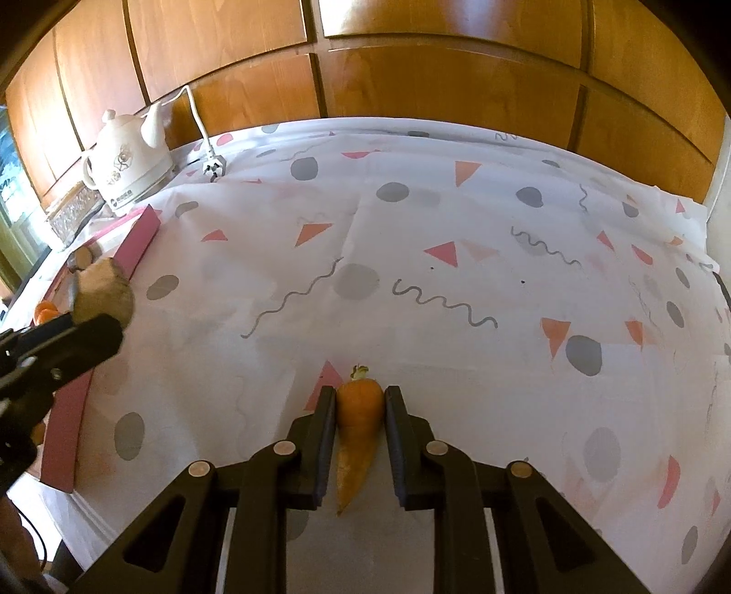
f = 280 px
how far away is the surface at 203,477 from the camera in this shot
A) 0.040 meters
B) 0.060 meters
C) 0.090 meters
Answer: B
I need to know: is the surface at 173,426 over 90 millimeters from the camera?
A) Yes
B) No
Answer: A
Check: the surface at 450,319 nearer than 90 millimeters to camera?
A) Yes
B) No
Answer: B
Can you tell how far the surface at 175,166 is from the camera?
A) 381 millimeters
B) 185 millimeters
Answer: A
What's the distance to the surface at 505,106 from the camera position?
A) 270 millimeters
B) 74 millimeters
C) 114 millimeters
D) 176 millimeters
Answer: A
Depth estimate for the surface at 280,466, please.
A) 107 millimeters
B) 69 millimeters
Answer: B
